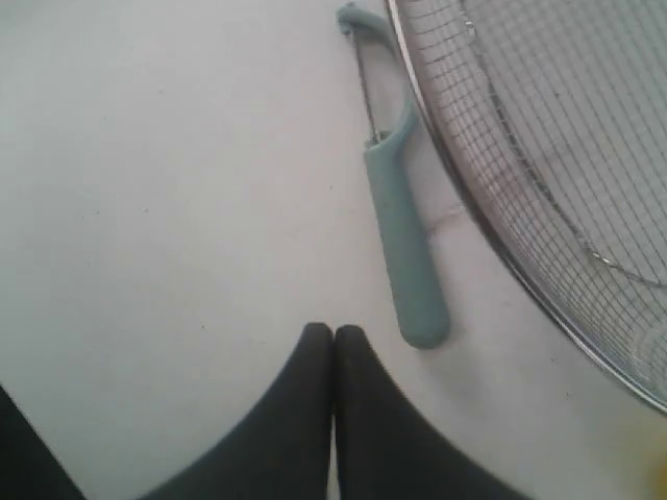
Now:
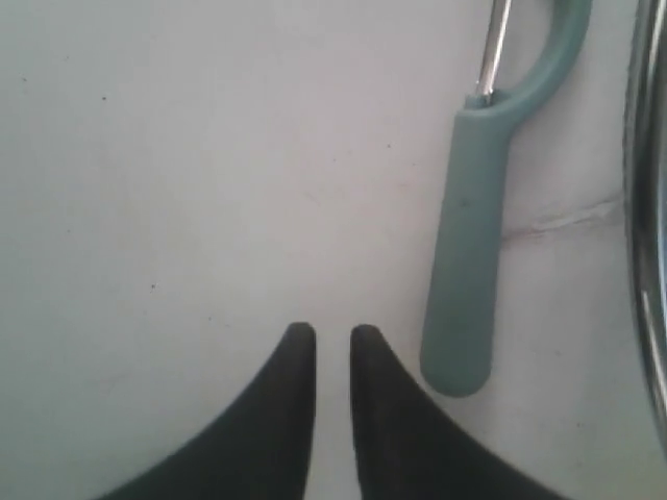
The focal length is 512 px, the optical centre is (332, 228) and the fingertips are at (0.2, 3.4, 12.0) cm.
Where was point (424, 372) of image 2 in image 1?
[405, 336]
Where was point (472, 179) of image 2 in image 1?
[383, 191]
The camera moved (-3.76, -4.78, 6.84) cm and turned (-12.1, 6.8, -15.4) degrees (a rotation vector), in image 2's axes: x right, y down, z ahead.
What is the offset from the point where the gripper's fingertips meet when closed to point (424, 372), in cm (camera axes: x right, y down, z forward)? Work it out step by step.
Match in image 1: (405, 336)
Lens distortion: small
Corrected for the turn = (405, 336) rotated by (12.1, -6.8, 15.4) degrees = (327, 234)
Shift in y = 234 - 372 = -138 px
Pixels from centre = 234 - 228 = 6 px
Depth = (focal length * move down - pixels from centre * move ahead) / shift = (512 * (-4.78) - 6 * 6.84) / (-138) = (-2447.36 - 41.04) / (-138) = -2488.4 / (-138) = 18.0 cm
Right of the camera = (x - centre x) * depth / focal length = (424 - 332) * 18.0 / 512 = 3.2 cm
Down from the camera = (y - centre y) * depth / focal length = (372 - 228) * 18.0 / 512 = 5.1 cm
Offset = (right, down, depth) - fingertips = (3.2, 5.1, 18.0) - (0.2, 3.4, 12.0) = (3.0, 1.7, 6.0) cm
Between the fingers? no
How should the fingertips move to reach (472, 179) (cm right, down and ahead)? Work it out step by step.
Match in image 1: (383, 191)
Lens distortion: small
Corrected for the turn = (383, 191) rotated by (12.1, -6.8, 15.4) degrees = (346, 88)
Shift in x = 346 - 472 = -126 px
Pixels from centre = 346 - 332 = 14 px
Depth = (focal length * move right - pixels from centre * move ahead) / shift = (512 * (-3.76) - 14 * 6.84) / (-126) = (-1925.12 - 95.76) / (-126) = -2020.88 / (-126) = 16.0 cm
Right of the camera = (x - centre x) * depth / focal length = (472 - 332) * 16.0 / 512 = 4.4 cm
Down from the camera = (y - centre y) * depth / focal length = (179 - 228) * 16.0 / 512 = -1.5 cm
Offset = (right, down, depth) - fingertips = (4.4, -1.5, 16.0) - (0.2, 3.4, 12.0) = (4.2, -4.9, 4.0) cm
Between the fingers? no
